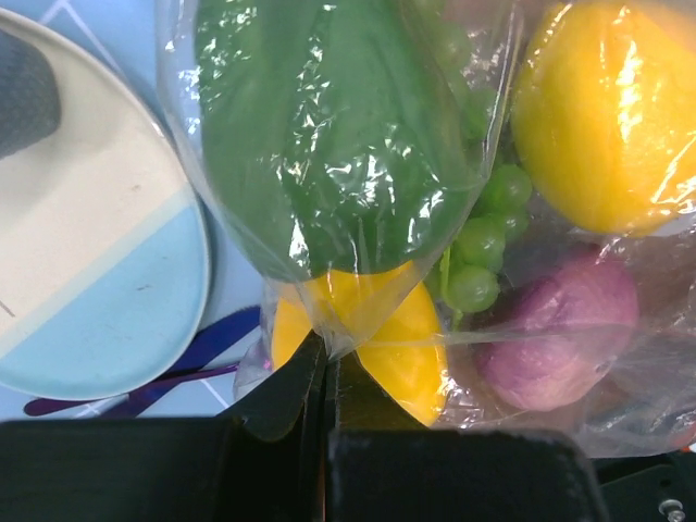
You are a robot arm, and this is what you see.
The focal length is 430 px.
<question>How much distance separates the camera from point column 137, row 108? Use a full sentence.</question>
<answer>The camera sees point column 137, row 108 at a depth of 18.6 cm.</answer>
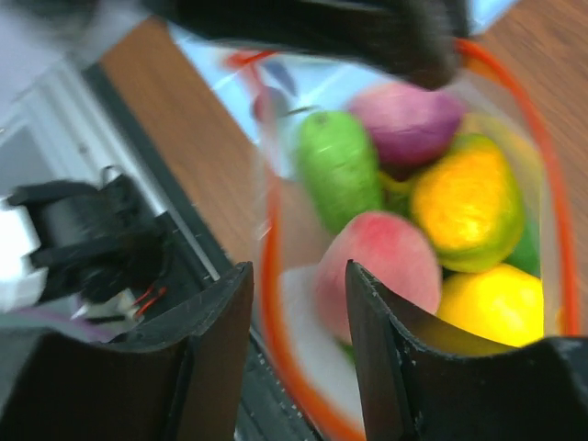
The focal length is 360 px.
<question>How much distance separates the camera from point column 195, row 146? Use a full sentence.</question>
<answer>The camera sees point column 195, row 146 at a depth of 39.7 cm.</answer>
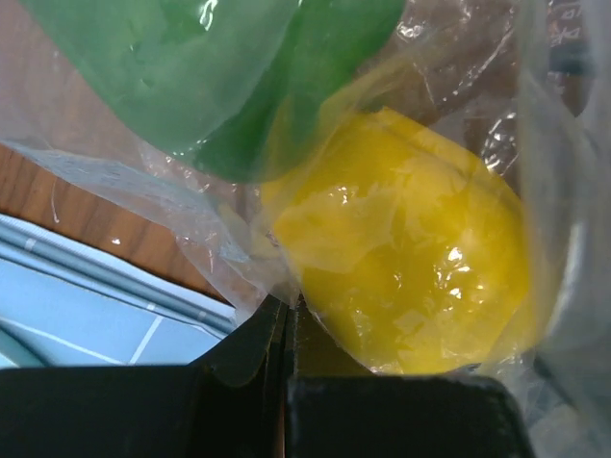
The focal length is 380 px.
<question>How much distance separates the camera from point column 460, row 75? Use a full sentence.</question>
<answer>The camera sees point column 460, row 75 at a depth of 12.8 cm.</answer>
